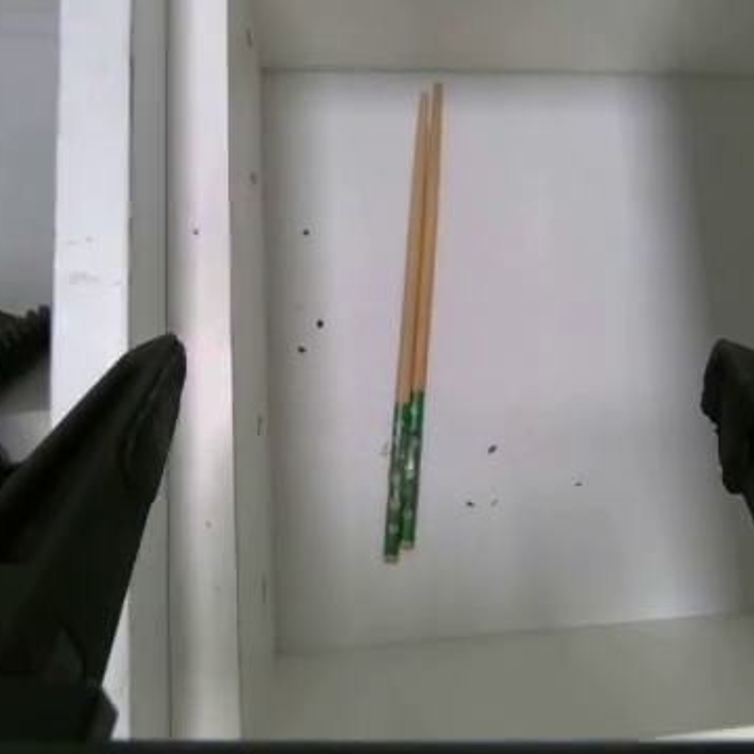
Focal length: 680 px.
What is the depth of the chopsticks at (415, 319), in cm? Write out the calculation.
Physical size ≈ 24.4 cm
Edge pixels: (397, 560), (433, 84)
Size in pixels = √((433 - 397)² + (560 - 84)²) = 477 px
Depth = focal length × physical size / size in pixels = 680 × 24.4 / 477 = 34.8 cm
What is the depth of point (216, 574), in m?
0.176
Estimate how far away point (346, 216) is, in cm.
35.1
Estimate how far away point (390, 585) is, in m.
0.323
